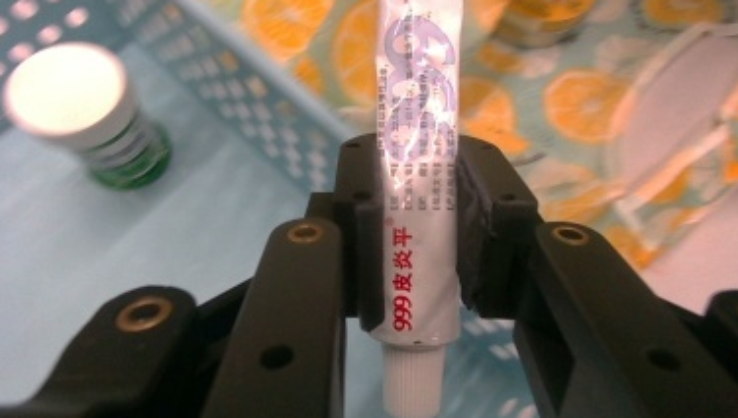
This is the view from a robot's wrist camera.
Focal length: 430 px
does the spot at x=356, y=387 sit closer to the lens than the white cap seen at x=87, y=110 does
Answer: No
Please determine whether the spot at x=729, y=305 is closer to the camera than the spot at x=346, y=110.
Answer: Yes
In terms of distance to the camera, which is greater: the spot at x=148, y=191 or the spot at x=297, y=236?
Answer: From the camera's viewpoint, the farther of the spot at x=148, y=191 and the spot at x=297, y=236 is the spot at x=148, y=191.
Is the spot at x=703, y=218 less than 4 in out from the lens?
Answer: No
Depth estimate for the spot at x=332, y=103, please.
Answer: The distance between the lens and the spot at x=332, y=103 is 8.1 in.
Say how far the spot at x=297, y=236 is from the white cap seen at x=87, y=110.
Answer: The straight-line distance between the spot at x=297, y=236 and the white cap seen at x=87, y=110 is 5.0 in.
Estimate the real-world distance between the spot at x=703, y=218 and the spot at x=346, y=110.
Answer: The actual distance between the spot at x=703, y=218 and the spot at x=346, y=110 is close to 7.8 in.
